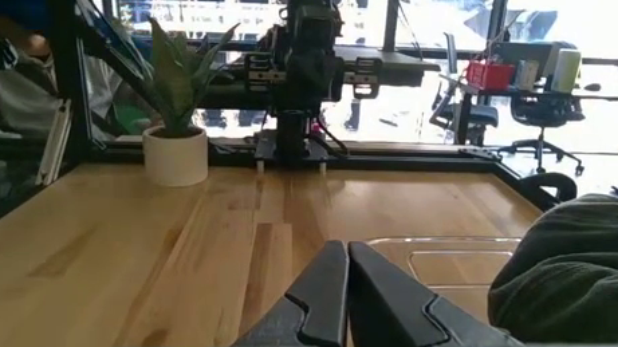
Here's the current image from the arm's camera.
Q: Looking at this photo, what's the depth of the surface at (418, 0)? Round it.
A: 296 cm.
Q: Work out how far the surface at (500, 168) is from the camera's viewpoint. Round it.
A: 78 cm.
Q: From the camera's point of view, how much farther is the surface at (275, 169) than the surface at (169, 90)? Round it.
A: 10 cm.
